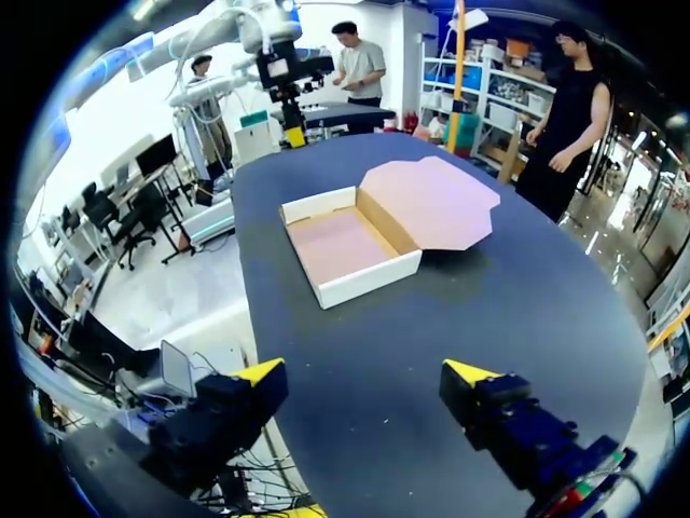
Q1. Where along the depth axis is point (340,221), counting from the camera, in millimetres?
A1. 395

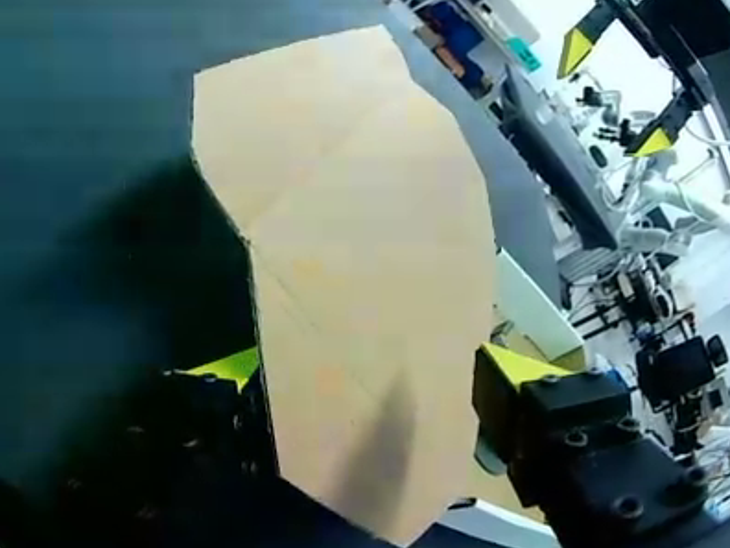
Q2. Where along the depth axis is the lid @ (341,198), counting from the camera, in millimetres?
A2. 122

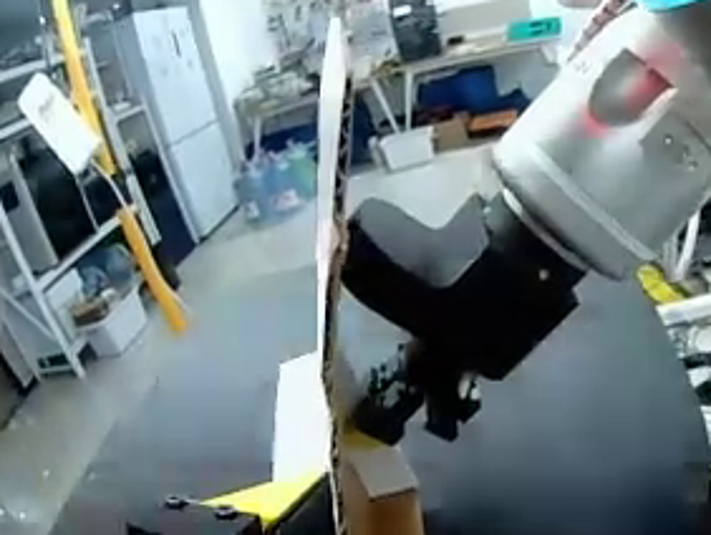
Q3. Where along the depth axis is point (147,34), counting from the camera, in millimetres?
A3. 3794

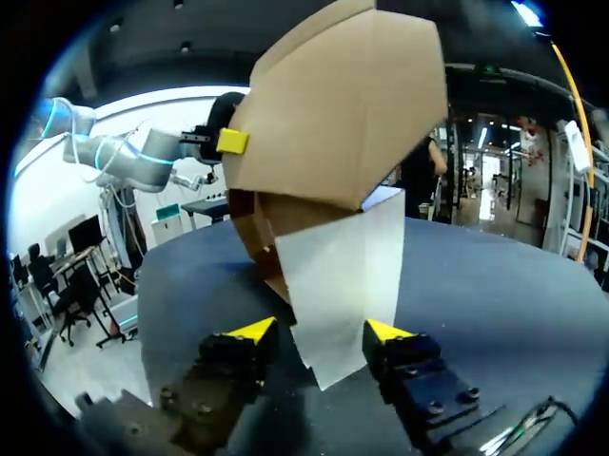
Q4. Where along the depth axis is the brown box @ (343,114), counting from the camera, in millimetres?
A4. 83

